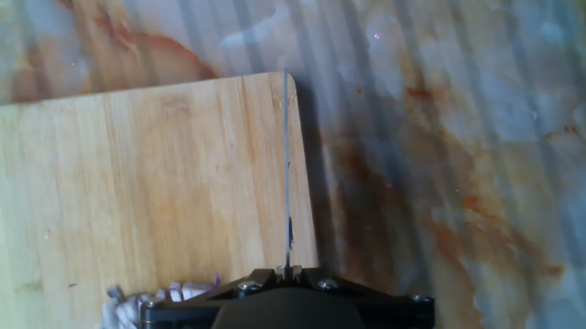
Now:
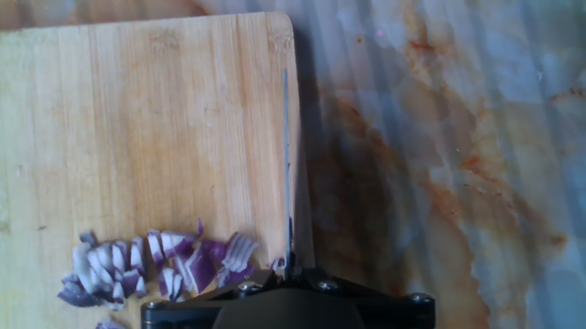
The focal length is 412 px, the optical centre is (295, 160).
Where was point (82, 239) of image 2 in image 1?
[110, 294]
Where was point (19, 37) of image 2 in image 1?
[39, 108]
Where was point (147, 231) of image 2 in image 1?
[169, 284]
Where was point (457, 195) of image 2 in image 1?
[458, 233]
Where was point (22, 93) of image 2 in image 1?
[45, 161]
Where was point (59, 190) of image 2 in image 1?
[85, 250]
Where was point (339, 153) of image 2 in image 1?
[344, 199]
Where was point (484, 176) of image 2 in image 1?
[483, 214]
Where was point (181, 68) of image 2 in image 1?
[192, 130]
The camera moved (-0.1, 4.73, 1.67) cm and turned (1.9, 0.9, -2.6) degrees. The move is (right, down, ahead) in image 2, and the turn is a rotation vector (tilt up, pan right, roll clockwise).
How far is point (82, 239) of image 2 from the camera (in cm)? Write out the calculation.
Same point in image 1: (110, 294)
Lens distortion: small
With the camera's turn undone = (110, 294) rotated by (-1.9, -0.9, 2.6) degrees = (94, 301)
Shift in y = 301 − 239 = 62 px
Pixels from centre = 301 − 160 = 141 px
Depth = (focal length × move down − pixels from centre × move ahead) ÷ shift = (412 × 4.73 − 141 × 1.67) ÷ 62 = (1948.76 − 235.47) ÷ 62 = 1713.29 ÷ 62 = 27.6 cm
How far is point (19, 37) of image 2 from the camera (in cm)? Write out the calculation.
Same point in image 1: (39, 108)
Lens distortion: small
With the camera's turn undone = (39, 108) rotated by (-1.9, -0.9, 2.6) degrees = (33, 110)
Shift in y = 110 − 37 = 73 px
Pixels from centre = 110 − 160 = -50 px
Depth = (focal length × move down − pixels from centre × move ahead) ÷ shift = (412 × 4.73 − (-50) × 1.67) ÷ 73 = (1948.76 − (-83.5)) ÷ 73 = 2032.26 ÷ 73 = 27.8 cm
